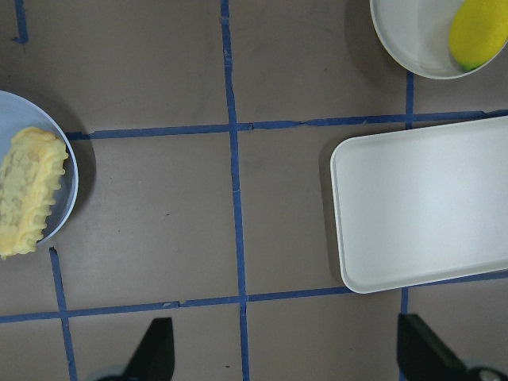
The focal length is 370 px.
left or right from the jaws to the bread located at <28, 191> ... Left.
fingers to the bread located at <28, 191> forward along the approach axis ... 27 cm.
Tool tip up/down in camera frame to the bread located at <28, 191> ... Up.
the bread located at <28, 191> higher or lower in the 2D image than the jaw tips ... Higher.
